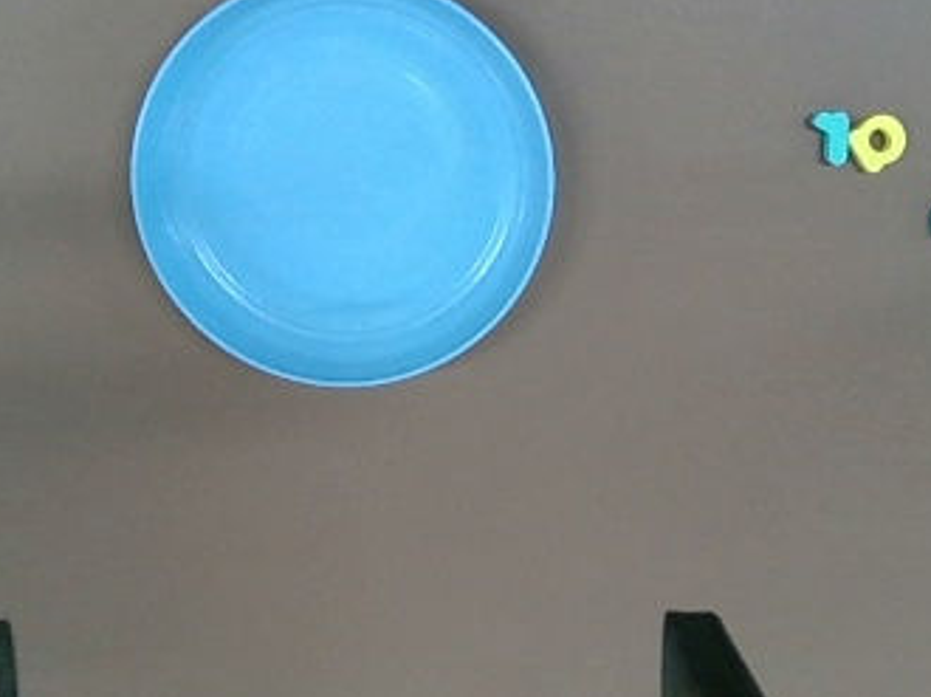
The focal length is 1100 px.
[request] what depth is the blue plate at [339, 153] at
Give it in inches. Just the number.
[reply] 20.7
[request] Relative to the hand, does the blue plate fall on the left or right?
[reply] left
